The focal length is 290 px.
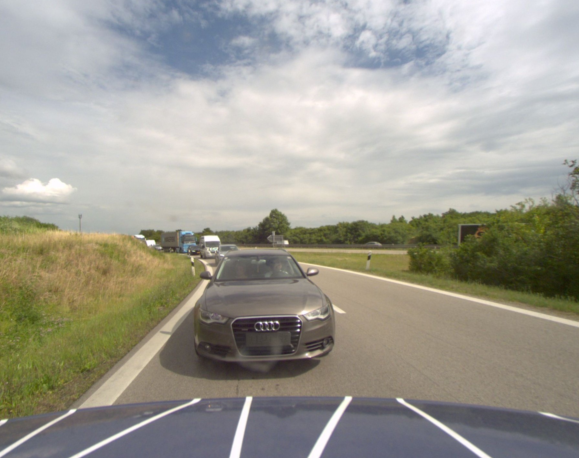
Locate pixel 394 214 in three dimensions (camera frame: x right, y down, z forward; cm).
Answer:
(2547, -347, 7931)

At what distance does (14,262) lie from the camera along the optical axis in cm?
867

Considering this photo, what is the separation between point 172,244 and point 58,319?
5202cm

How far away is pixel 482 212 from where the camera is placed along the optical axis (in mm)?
80625

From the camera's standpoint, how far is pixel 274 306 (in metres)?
3.57

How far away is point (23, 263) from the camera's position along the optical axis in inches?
350

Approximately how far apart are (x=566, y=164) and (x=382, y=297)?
324 inches

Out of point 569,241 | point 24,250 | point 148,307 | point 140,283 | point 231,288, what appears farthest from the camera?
point 140,283

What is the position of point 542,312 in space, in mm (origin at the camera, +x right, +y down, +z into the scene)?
(5405, 1852, 7138)

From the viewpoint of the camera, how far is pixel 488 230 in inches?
676

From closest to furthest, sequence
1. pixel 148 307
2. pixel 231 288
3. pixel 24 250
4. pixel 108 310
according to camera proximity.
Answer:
pixel 231 288 < pixel 148 307 < pixel 108 310 < pixel 24 250

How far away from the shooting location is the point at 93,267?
12516 mm

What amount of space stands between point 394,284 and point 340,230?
222 feet

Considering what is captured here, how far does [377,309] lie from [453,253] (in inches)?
506

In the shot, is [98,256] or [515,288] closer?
[515,288]

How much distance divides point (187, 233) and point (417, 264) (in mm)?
38219

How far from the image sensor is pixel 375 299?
8.74m

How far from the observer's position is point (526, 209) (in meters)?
17.4

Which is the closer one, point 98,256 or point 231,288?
point 231,288

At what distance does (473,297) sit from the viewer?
888cm

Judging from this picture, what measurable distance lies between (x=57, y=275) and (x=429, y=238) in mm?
65909

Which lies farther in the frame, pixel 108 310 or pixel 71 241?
pixel 71 241

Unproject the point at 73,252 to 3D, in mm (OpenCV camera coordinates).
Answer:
(-10265, 1070, 12516)
